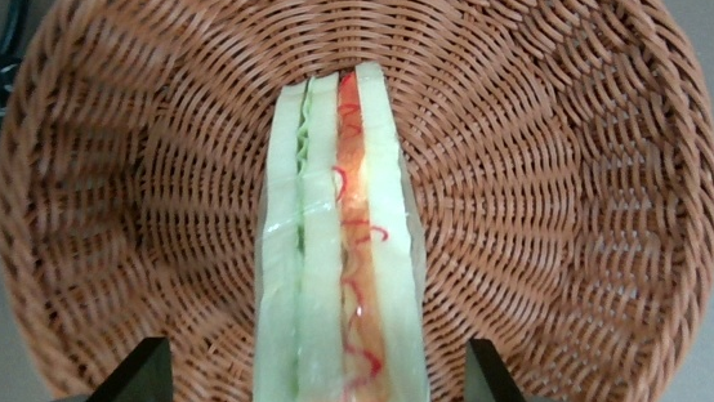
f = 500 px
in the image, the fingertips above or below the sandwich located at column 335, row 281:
below
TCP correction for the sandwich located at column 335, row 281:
5 mm to the right, then 24 mm up
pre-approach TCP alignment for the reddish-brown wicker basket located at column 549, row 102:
105 mm to the right, then 79 mm up
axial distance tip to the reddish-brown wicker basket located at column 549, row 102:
91 mm
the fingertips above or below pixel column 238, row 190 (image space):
below
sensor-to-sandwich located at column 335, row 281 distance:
153 mm
